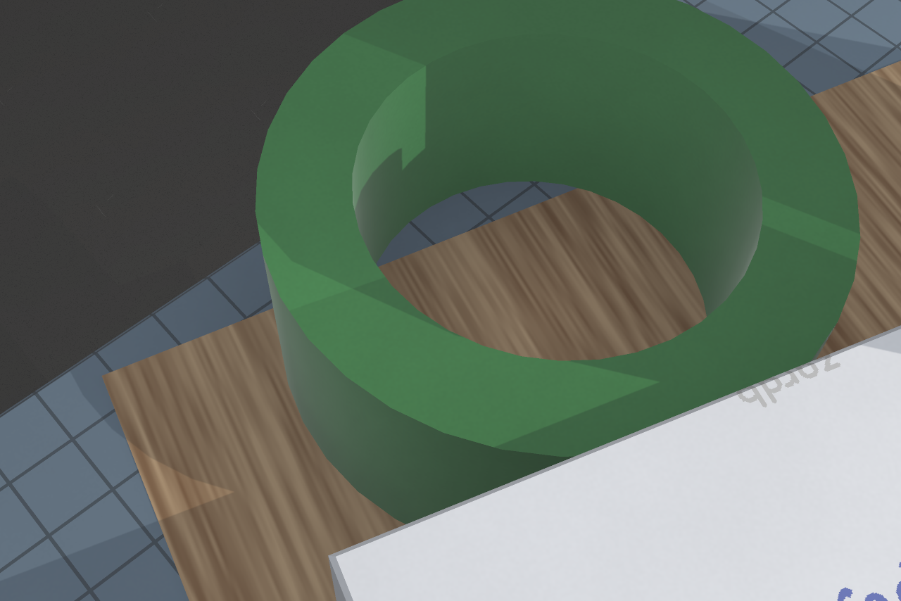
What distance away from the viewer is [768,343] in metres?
0.201

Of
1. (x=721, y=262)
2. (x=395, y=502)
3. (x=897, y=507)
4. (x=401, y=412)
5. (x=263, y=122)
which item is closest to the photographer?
(x=897, y=507)

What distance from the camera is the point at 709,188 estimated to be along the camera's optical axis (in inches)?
9.67

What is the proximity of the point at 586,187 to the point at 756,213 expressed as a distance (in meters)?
0.062

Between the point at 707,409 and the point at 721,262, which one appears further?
the point at 721,262

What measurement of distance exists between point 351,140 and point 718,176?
75 mm

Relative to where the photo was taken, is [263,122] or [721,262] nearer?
[721,262]

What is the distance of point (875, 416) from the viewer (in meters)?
0.167

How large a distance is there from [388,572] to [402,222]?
128mm

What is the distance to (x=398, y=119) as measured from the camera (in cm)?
23.9

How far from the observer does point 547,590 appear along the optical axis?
152 mm

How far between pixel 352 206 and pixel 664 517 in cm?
8.7

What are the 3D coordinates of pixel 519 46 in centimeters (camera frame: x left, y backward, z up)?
(-1.4, -24.2, 5.2)

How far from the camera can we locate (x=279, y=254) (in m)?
0.209

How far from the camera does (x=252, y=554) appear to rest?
0.752 feet

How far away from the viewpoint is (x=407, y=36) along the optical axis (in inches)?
9.37

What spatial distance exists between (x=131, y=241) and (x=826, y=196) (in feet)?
3.999

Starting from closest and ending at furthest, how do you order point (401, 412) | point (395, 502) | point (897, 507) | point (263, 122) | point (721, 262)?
point (897, 507) < point (401, 412) < point (395, 502) < point (721, 262) < point (263, 122)

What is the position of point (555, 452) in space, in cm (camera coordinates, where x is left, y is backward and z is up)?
(-1.7, -18.9, -2.4)

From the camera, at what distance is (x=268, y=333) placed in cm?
25.6

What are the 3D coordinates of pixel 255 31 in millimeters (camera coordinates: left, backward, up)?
(253, -1538, 350)

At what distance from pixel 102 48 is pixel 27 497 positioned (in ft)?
4.528

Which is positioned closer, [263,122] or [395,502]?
[395,502]
